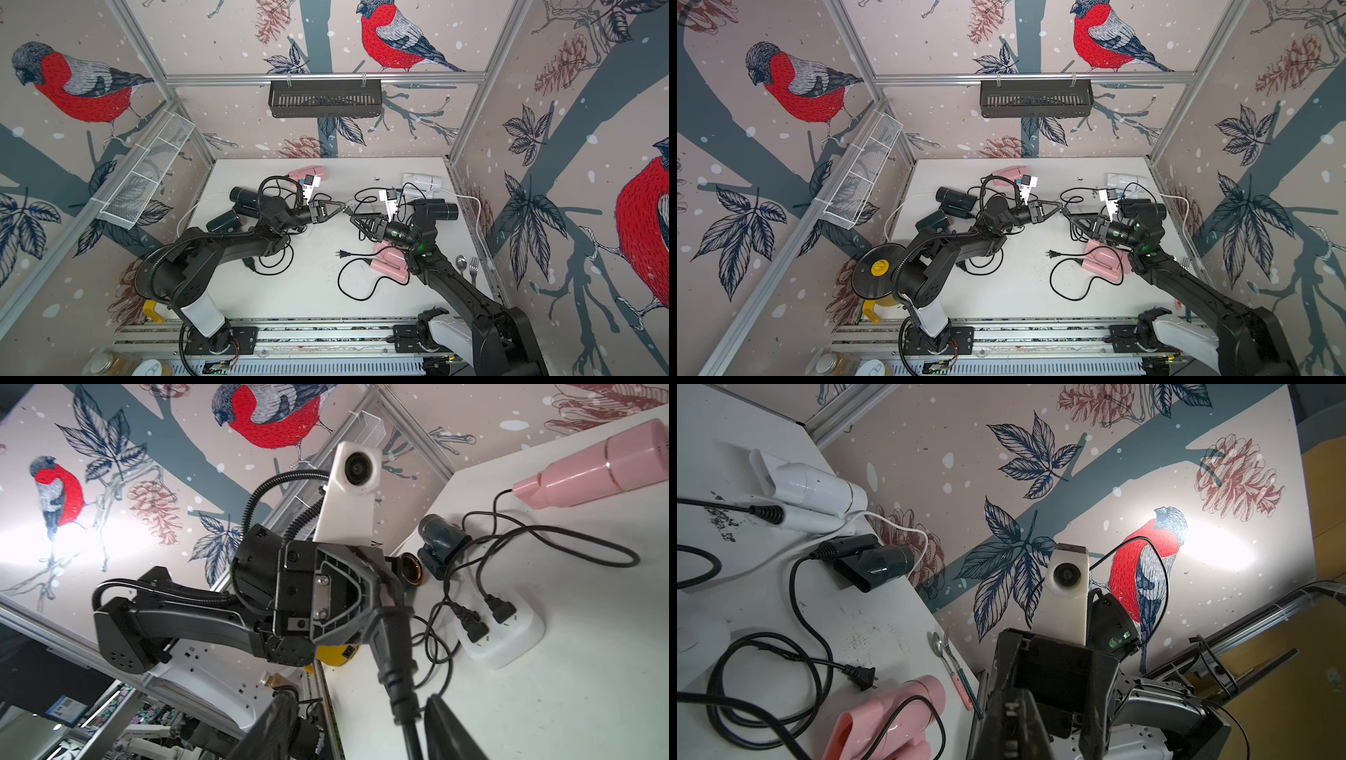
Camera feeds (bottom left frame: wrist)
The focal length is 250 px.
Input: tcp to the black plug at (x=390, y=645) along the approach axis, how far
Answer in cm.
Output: 1.2 centimetres
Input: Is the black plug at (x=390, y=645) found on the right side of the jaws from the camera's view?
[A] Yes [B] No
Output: A
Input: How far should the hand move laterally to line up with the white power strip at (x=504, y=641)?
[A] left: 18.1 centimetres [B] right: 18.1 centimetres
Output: B
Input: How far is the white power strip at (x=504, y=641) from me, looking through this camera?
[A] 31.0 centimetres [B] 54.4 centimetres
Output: A
